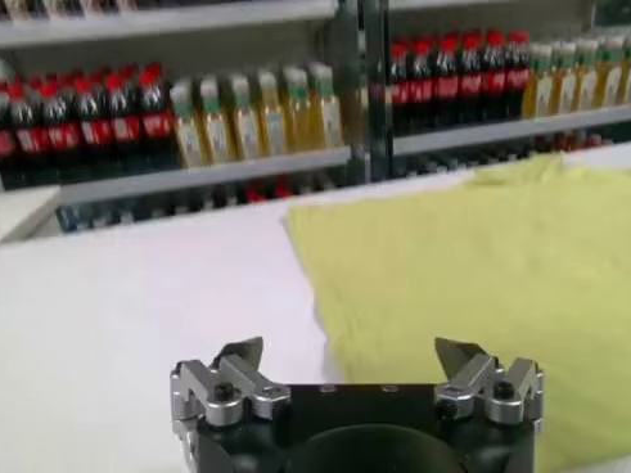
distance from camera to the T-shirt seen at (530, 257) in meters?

approximately 0.419 m

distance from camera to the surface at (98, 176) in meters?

approximately 1.043 m

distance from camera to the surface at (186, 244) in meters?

approximately 0.512 m

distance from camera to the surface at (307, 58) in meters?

approximately 1.306 m

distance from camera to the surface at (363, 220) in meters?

approximately 0.524 m

